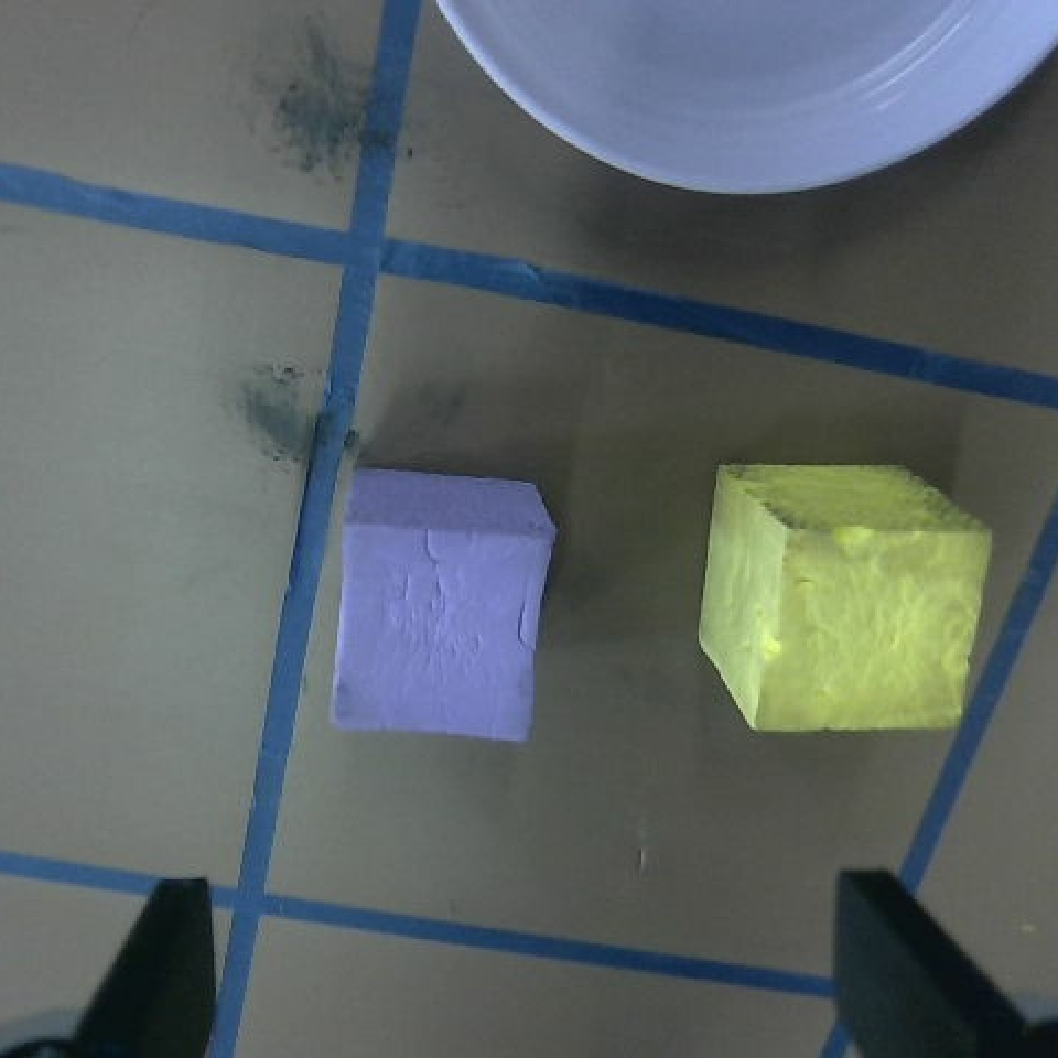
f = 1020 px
Query: Give the depth of the purple block relative to the camera. [millimetres] A rough figure will do. Write numbers in words.
Result: Two hundred seventy-two millimetres.
Query: Measure the purple block for me, longest side. [millimetres] A rough figure will do. Write numbers in words.
Result: Seventy-seven millimetres.
Query: Would you say the purple block is wider than 100 millimetres?
Result: Nope.
